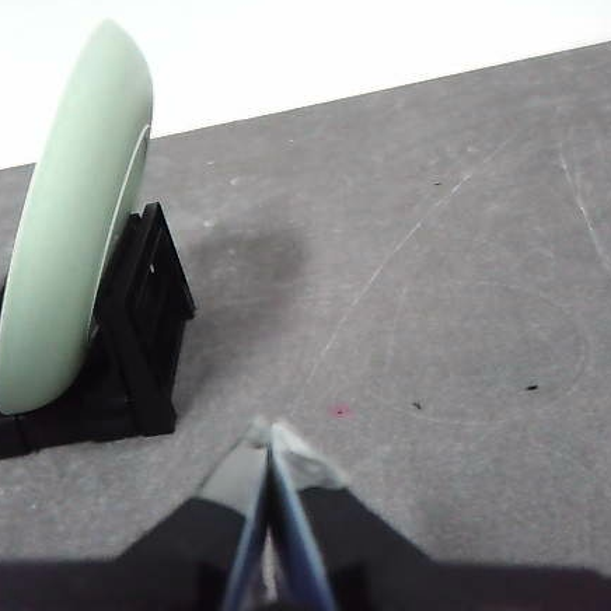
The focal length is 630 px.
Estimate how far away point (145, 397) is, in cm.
30.9
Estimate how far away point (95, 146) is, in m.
0.24
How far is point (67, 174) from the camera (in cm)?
23.3
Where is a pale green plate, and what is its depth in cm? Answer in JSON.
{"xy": [83, 189], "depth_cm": 23.7}
